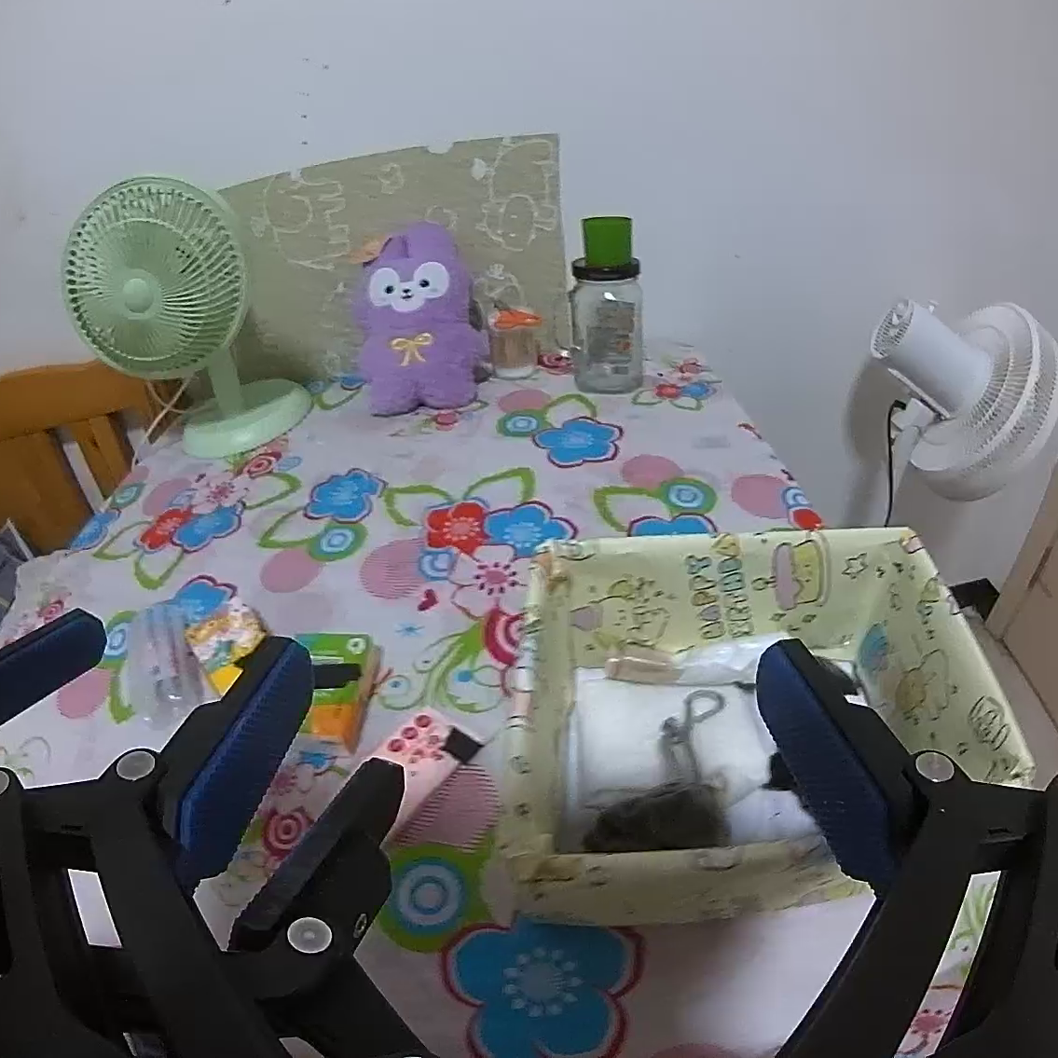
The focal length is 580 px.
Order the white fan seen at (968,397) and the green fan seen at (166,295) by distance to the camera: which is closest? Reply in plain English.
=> Comparing the white fan seen at (968,397) with the green fan seen at (166,295), the nearer to the camera is the green fan.
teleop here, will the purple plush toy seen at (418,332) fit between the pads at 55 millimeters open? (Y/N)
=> N
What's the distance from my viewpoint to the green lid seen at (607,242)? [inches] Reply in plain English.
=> In camera coordinates, the green lid seen at (607,242) has a depth of 21.2 inches.
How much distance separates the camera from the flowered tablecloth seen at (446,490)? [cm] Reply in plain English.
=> In this image, the depth of the flowered tablecloth seen at (446,490) is roughly 48.9 centimeters.
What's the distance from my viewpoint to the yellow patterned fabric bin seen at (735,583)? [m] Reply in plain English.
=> From where the picture was taken, the yellow patterned fabric bin seen at (735,583) is about 0.267 meters away.
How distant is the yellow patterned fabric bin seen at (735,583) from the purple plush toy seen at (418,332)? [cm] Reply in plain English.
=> The purple plush toy seen at (418,332) and the yellow patterned fabric bin seen at (735,583) sit about 44.5 centimeters from each other.
